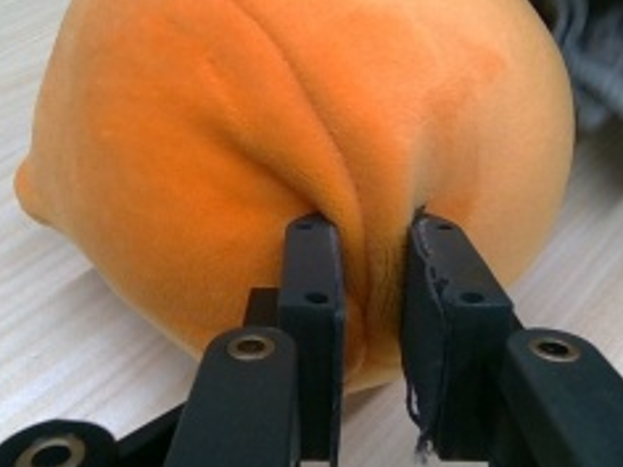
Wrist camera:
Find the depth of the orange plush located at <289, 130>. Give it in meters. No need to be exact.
I'd say 0.09 m.
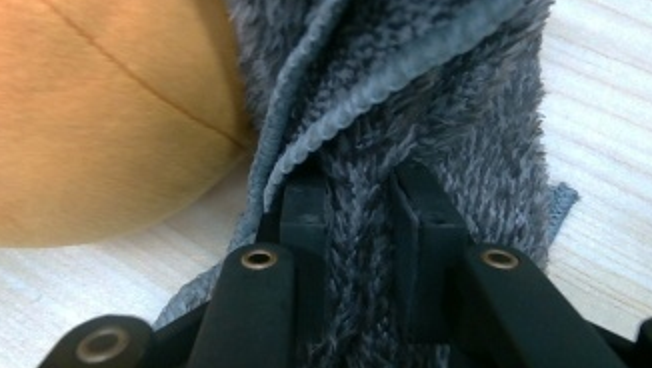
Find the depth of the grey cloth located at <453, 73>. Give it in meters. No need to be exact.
I'd say 0.09 m.
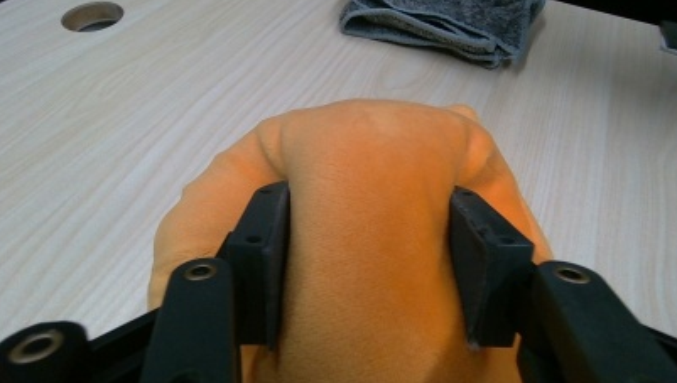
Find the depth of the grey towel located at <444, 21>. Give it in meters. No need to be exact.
I'd say 0.29 m.
